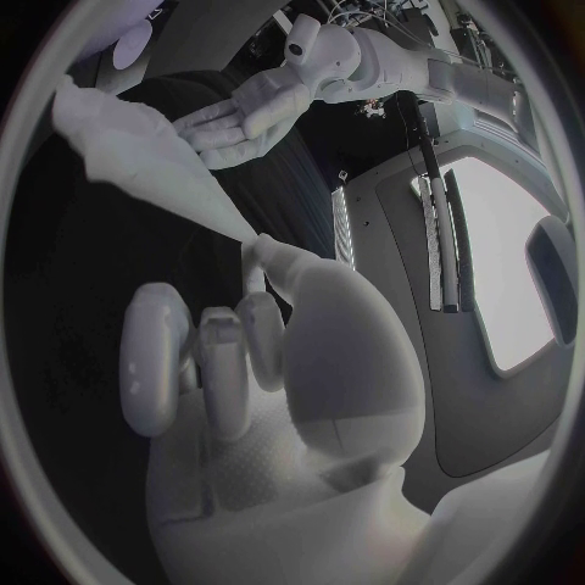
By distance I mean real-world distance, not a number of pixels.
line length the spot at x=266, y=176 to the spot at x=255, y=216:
36.7 centimeters
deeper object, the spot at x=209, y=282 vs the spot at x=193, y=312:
The spot at x=209, y=282
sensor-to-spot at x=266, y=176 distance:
109.3 centimeters
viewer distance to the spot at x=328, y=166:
253.5 centimeters
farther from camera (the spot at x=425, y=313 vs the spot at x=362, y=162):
The spot at x=362, y=162
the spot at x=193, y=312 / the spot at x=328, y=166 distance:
291.0 centimeters
